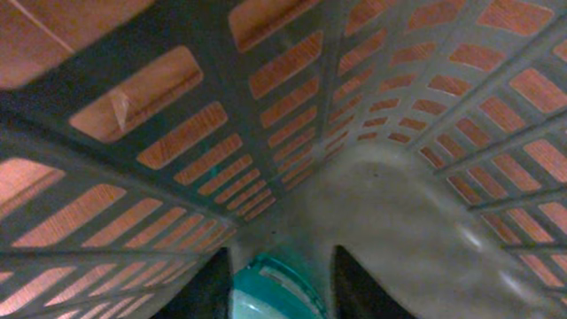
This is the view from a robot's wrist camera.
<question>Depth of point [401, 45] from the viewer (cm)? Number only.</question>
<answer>12.5</answer>
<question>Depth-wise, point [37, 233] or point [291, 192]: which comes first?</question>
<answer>point [37, 233]</answer>
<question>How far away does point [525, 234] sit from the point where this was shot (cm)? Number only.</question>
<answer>18.3</answer>
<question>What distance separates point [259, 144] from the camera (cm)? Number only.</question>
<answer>11.9</answer>
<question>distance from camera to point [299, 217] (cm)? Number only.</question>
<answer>22.5</answer>
